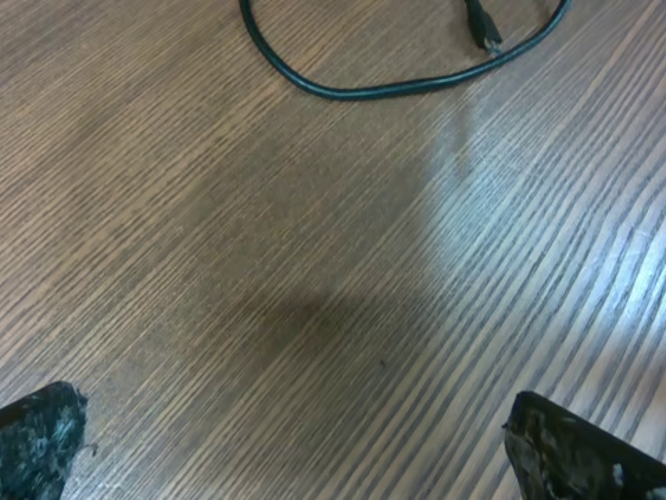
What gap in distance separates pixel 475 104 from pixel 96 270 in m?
0.207

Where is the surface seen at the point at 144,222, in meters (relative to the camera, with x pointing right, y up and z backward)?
(-0.084, 0.012, -0.194)

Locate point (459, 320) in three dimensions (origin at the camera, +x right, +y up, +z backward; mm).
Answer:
(57, -32, -208)

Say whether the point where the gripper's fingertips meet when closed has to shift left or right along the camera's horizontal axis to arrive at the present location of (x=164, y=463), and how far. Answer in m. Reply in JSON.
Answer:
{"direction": "left", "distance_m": 0.057}

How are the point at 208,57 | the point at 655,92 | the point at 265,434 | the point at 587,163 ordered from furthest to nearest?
the point at 655,92, the point at 587,163, the point at 208,57, the point at 265,434

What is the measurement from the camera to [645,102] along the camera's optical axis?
0.886 ft

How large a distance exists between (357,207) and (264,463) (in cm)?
11.8

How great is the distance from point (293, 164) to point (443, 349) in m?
0.109

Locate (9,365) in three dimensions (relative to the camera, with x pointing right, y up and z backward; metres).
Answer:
(-0.128, -0.046, -0.167)

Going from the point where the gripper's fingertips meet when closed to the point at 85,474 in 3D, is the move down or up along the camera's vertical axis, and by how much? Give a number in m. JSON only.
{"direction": "down", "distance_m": 0.050}

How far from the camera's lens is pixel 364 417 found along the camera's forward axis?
7.35 inches

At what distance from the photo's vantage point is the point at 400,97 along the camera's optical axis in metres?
0.240

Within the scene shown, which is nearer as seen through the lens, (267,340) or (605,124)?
(267,340)

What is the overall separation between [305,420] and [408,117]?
0.157 m

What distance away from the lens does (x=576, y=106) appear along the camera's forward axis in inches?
10.24

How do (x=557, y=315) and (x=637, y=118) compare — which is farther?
(x=637, y=118)

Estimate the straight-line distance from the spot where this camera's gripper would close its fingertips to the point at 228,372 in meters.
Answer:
0.095

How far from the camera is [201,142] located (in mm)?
211

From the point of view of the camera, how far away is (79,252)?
0.185 m

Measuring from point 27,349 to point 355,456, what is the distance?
0.455 ft

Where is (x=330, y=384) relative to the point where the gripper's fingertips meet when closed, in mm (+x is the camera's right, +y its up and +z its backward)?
(7, -22, -93)

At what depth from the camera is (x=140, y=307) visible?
0.600 ft

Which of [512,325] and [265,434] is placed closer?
[265,434]

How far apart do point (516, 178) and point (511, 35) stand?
94 mm

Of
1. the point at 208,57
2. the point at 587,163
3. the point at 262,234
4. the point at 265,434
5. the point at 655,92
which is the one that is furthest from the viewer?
the point at 655,92

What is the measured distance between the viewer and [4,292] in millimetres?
175

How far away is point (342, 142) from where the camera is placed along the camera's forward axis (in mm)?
225
